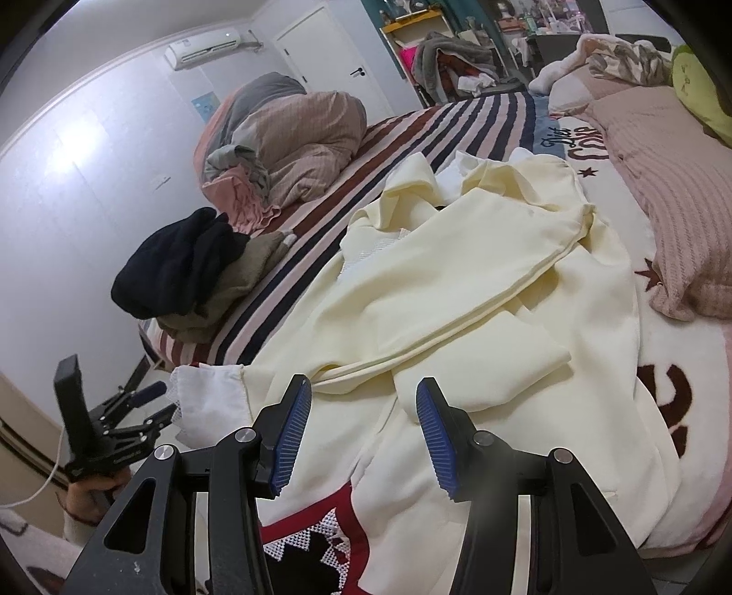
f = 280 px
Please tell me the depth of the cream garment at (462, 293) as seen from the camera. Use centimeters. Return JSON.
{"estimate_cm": 21.9}

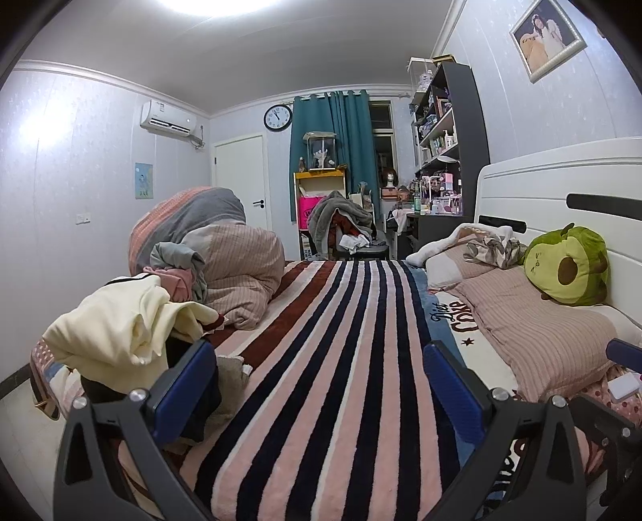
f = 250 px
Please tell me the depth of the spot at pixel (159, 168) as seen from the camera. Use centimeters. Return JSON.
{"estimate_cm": 227.7}

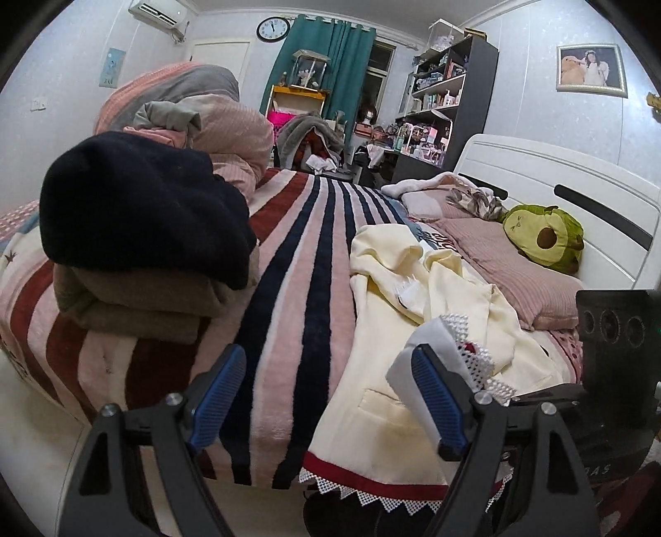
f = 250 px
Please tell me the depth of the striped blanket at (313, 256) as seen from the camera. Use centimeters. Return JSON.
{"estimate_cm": 47.4}

